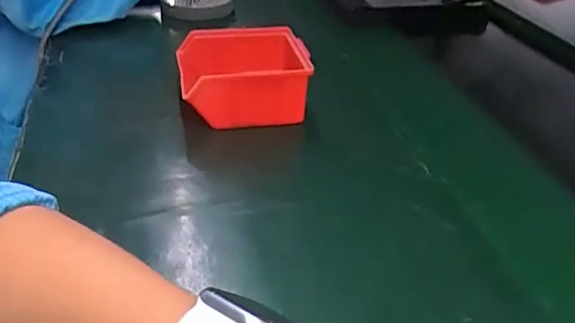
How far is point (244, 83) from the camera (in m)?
0.581
